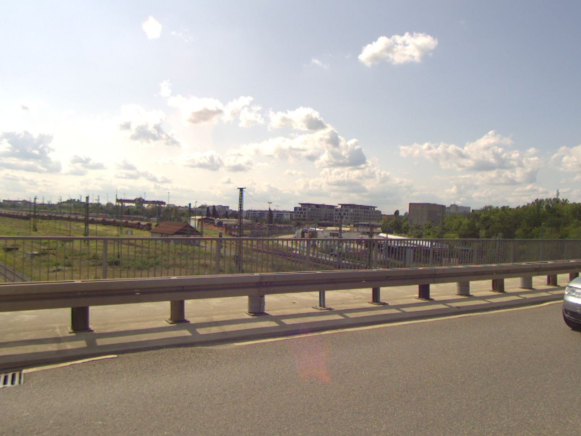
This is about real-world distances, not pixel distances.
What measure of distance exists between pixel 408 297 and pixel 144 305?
16.8 ft

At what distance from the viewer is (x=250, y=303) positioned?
702cm

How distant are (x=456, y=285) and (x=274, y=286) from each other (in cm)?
498

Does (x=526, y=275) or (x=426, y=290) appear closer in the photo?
(x=426, y=290)

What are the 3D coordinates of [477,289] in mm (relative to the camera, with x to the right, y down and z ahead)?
(4358, 1603, 10621)

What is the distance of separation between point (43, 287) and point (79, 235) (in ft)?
10.1

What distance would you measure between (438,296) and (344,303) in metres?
2.51

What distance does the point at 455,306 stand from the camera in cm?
873

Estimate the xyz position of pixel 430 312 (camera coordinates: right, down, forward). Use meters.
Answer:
(2.52, 1.65, 8.16)

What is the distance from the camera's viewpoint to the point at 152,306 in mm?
7079

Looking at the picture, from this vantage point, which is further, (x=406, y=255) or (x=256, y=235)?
(x=406, y=255)

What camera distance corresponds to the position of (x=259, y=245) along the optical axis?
1021 cm

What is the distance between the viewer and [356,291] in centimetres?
946

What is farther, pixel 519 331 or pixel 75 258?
pixel 75 258

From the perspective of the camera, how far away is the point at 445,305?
342 inches

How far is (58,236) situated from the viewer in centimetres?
790

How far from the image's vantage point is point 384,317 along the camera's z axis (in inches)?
299

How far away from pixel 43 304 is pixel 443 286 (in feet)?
28.3

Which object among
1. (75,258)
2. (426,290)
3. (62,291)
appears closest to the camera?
(62,291)

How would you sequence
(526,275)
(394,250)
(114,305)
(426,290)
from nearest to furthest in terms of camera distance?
(114,305)
(426,290)
(526,275)
(394,250)

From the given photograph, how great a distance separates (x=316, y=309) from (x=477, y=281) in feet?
20.2

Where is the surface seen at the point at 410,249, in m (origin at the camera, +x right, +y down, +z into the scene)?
(3.49, 0.91, 13.25)

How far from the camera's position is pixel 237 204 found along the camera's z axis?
7516 centimetres
